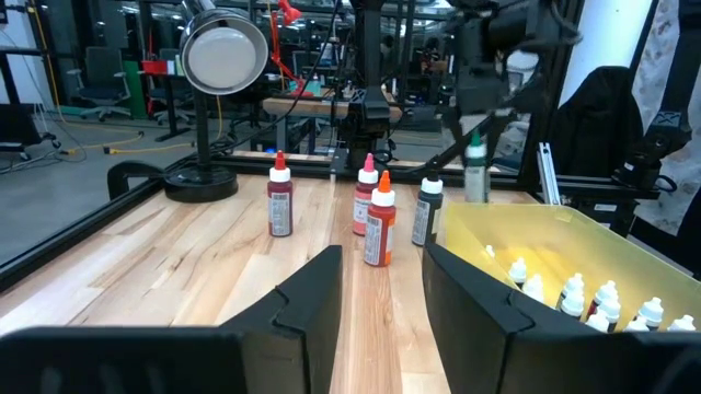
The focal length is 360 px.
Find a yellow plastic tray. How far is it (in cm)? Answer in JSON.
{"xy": [565, 245], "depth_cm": 49.9}
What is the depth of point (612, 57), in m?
2.914
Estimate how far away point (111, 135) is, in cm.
367.3
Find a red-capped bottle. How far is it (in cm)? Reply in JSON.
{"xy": [280, 184], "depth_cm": 48.0}
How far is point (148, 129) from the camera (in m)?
3.899
